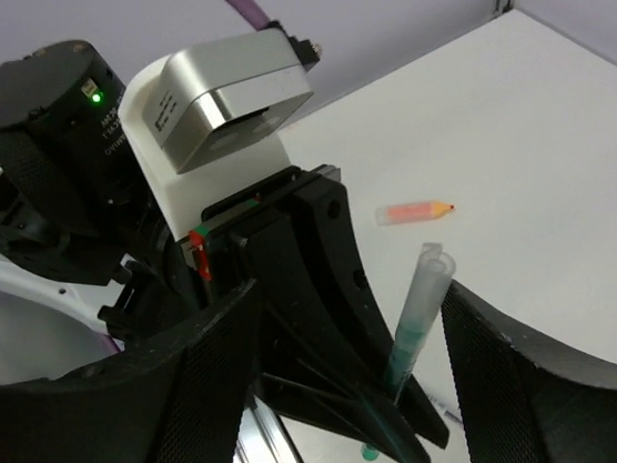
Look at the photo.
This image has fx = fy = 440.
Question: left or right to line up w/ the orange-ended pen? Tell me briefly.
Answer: Going by the photo, right.

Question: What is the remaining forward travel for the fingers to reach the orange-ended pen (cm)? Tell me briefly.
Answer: 30.5 cm or so.

